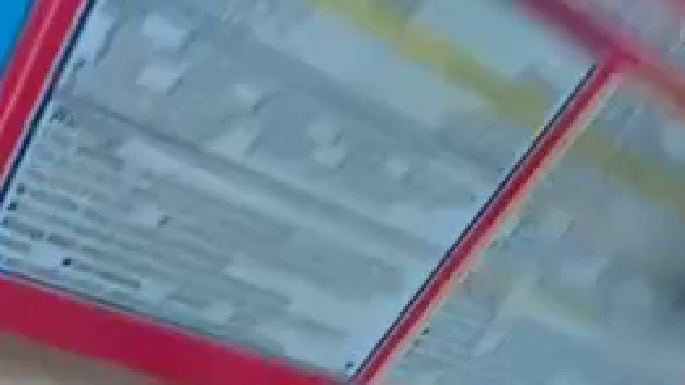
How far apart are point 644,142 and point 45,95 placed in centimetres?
7.8

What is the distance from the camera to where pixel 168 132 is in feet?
0.337

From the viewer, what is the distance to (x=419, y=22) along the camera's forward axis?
4.04 inches

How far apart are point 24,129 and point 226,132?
23mm

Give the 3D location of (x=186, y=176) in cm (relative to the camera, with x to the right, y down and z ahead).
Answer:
(-1.9, -0.2, 10.6)

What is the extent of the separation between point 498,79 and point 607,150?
0.021m

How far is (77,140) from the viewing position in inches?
3.94

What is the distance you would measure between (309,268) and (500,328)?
34 millimetres

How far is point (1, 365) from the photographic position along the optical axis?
11.9 cm

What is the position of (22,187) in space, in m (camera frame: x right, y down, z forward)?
(-0.038, 0.000, 0.101)

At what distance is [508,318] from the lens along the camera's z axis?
0.129 meters

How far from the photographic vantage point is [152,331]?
115mm

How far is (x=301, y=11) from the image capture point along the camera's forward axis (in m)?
0.099

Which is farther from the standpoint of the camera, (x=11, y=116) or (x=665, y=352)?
(x=665, y=352)

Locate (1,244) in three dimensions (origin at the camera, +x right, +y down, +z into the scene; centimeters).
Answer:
(-4.2, 0.7, 10.3)

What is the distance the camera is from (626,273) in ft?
0.427

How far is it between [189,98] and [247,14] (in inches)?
0.46

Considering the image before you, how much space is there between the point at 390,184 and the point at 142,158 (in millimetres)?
32

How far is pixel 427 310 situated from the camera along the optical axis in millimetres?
125
